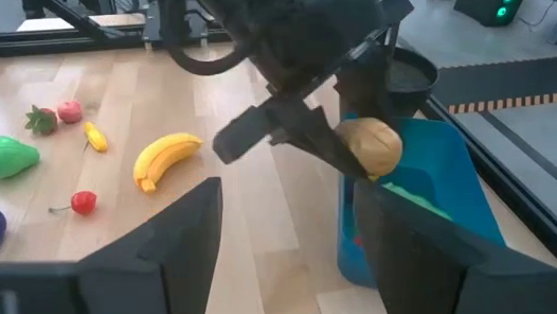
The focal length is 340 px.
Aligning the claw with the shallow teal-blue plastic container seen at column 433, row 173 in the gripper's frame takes 20 cm to the right and 12 cm down.
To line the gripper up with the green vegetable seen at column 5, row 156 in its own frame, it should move 29 cm to the left and 9 cm down.
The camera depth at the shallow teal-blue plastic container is 41 cm.
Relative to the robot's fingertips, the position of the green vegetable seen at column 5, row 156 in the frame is higher.
